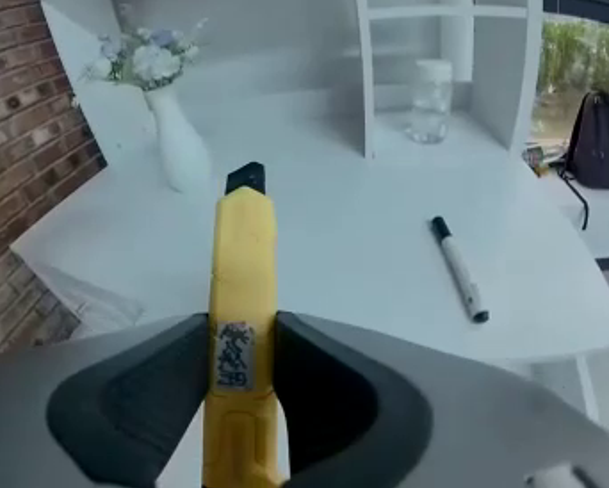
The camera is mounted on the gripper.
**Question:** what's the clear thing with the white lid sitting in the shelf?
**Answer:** it's a see-through jar or bottle with a white lid.

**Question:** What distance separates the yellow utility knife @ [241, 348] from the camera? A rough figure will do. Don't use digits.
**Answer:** one hundred five millimetres

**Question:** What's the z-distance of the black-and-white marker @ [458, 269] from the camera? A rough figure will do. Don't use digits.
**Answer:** two hundred ninety-three millimetres

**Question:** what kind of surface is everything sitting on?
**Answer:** it's a smooth white desk with shelves built onto it.

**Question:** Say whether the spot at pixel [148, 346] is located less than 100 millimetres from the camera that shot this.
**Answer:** yes

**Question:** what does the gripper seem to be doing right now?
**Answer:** it's holding a yellow tool with a black tip over the desk, maybe to move it or put it down.

